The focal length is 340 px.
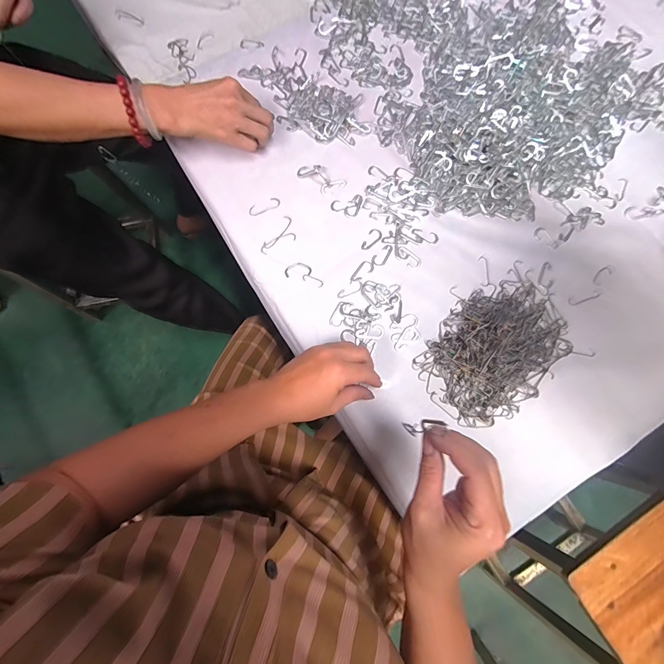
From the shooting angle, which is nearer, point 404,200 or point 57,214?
point 404,200

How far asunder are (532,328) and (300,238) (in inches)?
12.73

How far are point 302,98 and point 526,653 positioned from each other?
62.43 inches

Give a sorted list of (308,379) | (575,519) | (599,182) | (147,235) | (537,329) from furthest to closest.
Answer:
(147,235) > (575,519) > (599,182) > (537,329) > (308,379)

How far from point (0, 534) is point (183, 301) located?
2.410ft

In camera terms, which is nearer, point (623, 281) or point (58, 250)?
point (623, 281)

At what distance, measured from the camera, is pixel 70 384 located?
1.20 meters

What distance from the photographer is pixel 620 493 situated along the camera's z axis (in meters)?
1.09

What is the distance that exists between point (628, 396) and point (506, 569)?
0.85 m

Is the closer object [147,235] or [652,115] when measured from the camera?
[652,115]

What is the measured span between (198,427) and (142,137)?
36.2cm

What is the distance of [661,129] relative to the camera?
504 mm

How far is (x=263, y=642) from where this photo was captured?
19.9 centimetres

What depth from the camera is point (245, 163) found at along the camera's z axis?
0.48m

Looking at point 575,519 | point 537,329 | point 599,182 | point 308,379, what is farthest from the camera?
point 575,519

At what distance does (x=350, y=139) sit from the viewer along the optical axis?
493 millimetres

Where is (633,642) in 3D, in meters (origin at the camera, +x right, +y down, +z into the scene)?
(0.451, 0.465, 0.508)

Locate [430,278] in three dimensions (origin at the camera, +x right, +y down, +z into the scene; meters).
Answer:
(0.132, -0.071, 0.451)

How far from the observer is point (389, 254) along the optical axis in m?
0.46

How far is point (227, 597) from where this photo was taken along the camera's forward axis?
21.3cm

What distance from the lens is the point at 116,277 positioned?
2.370ft

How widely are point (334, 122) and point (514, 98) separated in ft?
0.86

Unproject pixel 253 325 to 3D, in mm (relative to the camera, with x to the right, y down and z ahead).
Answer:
(-149, -12, 644)
